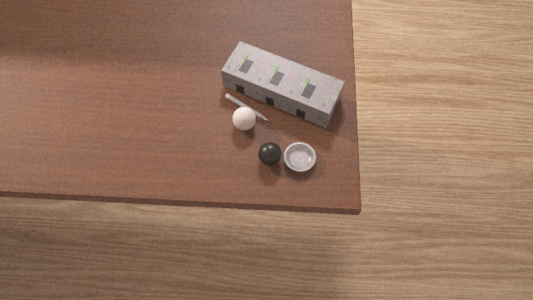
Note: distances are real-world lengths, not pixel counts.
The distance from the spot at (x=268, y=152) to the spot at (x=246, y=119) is 3.1in.
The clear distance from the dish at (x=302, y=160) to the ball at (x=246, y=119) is 3.0in.
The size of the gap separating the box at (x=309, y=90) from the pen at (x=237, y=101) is 0.6in.
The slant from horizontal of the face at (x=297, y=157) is 0 deg.
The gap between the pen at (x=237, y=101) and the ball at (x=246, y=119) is 0.3in.
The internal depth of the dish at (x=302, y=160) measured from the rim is 0.4in.
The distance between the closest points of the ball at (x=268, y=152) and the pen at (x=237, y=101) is 2.2in.
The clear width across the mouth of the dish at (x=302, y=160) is 2.0in.
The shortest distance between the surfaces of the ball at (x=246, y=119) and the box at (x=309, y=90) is 1.5in.
